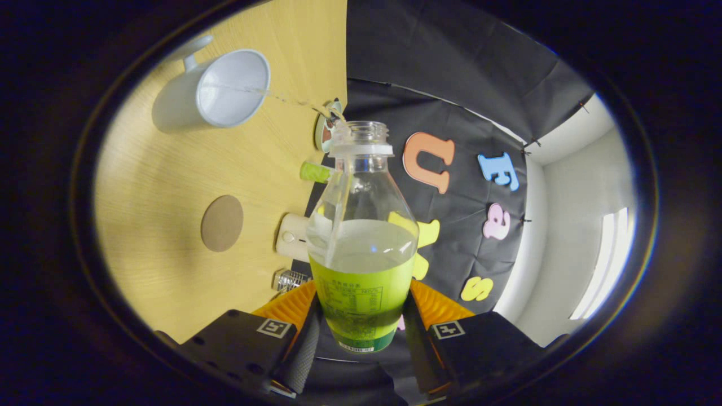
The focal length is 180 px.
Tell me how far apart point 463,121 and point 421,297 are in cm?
114.8

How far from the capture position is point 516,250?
89.7 centimetres

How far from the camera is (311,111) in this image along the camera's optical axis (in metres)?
0.456

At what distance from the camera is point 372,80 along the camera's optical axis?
2.498ft

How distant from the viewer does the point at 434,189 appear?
0.836 metres

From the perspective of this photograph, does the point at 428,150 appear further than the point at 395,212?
Yes

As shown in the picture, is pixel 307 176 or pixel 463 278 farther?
pixel 463 278

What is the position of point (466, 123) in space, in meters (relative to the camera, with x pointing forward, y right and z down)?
(0.867, 0.613, -0.583)

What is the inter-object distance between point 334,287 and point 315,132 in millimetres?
577

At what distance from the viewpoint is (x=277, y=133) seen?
341mm

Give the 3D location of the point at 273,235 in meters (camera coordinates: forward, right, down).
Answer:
(0.485, -0.276, 0.098)

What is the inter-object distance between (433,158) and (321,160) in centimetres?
54.0

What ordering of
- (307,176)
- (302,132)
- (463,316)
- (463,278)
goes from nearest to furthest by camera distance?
(463,316), (302,132), (307,176), (463,278)

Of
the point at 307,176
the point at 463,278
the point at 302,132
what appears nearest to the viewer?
the point at 302,132

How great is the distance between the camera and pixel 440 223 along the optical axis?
833 mm

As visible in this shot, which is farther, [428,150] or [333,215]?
[428,150]

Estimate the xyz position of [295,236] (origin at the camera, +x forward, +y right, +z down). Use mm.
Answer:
(479, -199, 97)

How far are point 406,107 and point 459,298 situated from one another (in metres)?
1.250

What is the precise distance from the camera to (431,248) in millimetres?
825

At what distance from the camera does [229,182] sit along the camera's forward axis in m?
0.243

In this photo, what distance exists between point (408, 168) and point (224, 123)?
75.7 cm

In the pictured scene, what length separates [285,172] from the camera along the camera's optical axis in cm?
46.1

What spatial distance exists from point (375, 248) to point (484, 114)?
132.6 cm
